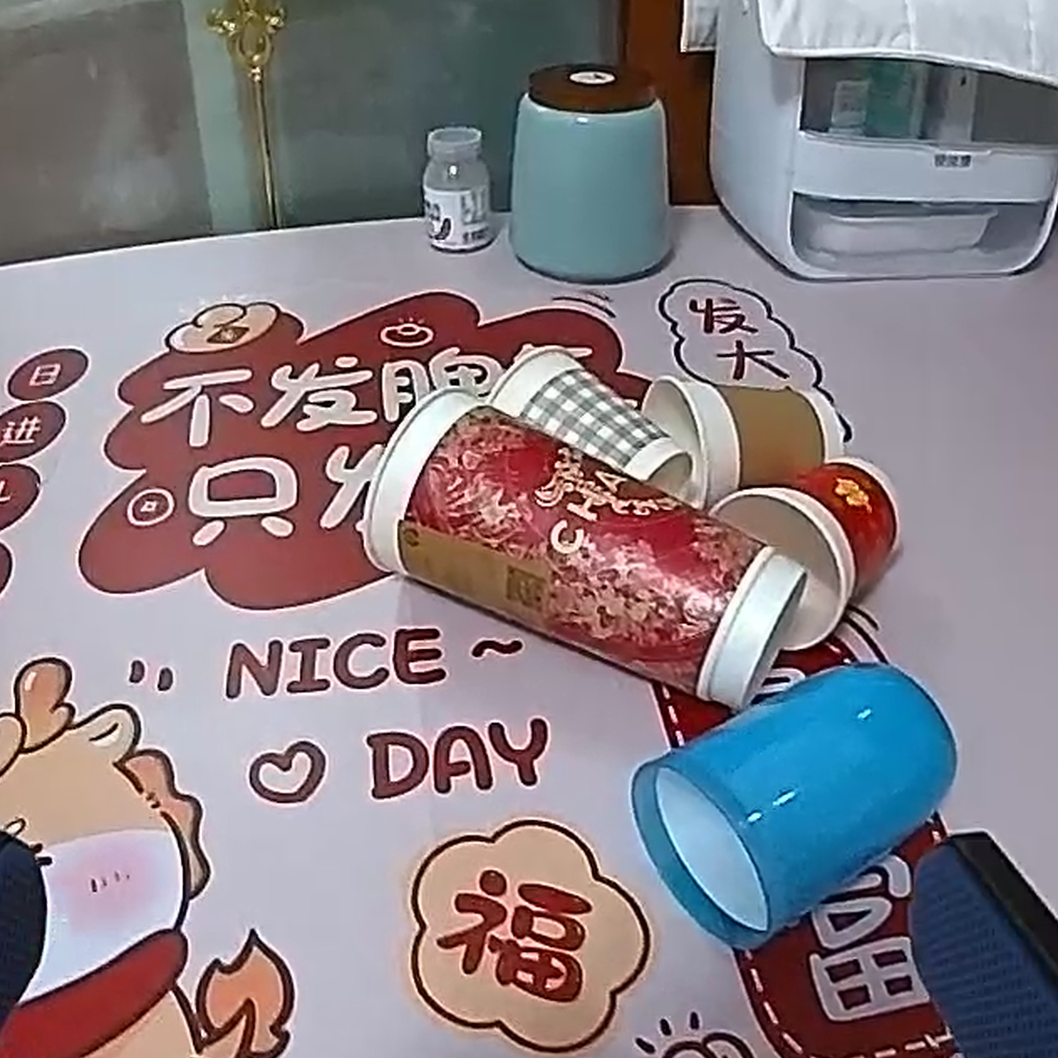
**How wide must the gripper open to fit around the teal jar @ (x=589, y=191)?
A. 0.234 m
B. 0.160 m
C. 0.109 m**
C.

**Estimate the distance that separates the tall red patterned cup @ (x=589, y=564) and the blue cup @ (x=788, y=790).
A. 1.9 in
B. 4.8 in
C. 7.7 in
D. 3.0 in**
B.

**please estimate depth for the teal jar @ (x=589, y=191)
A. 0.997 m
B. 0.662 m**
B.

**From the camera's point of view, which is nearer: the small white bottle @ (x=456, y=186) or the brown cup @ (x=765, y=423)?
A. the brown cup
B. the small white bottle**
A.

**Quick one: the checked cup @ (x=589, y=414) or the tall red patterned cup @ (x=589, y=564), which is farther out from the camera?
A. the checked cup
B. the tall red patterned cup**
A.

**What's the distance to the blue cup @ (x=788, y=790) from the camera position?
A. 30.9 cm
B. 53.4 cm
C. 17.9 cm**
A.

